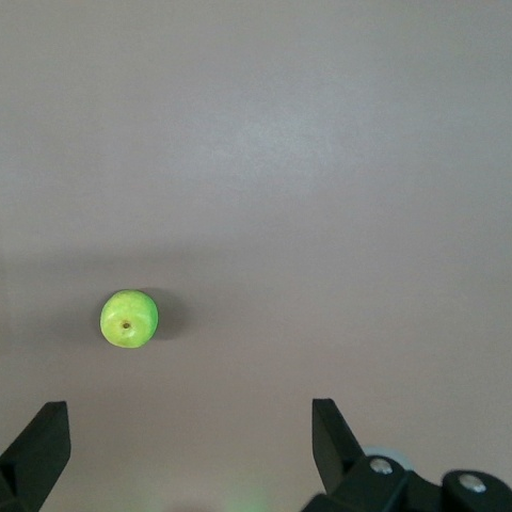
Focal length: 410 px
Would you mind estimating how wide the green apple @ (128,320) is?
approximately 3.1 in
